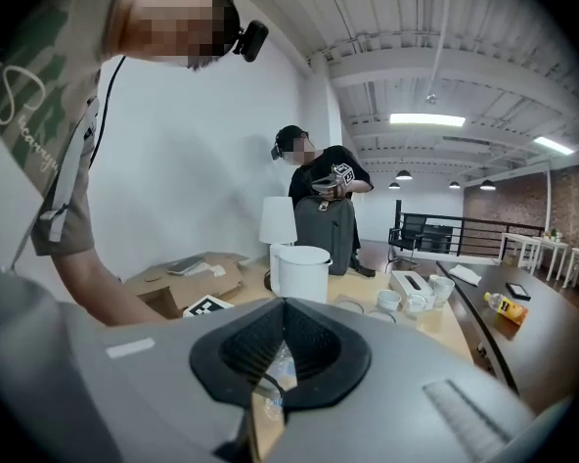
Of the point at (217, 287) and the point at (344, 261), the camera is closer to the point at (217, 287).
The range from the camera to the point at (282, 102) is ninety-eight centimetres.
Seen from the camera, the point at (423, 227) lies further off than the point at (305, 272) by about two hundred twelve centimetres.
Along the camera's viewing axis, the point at (405, 255) is three hundred five centimetres out.
The estimated depth of the point at (205, 224) from the camera is sixty-two centimetres.
A string stretched from the point at (305, 272) to the point at (423, 227) would measure three hundred forty-four centimetres.
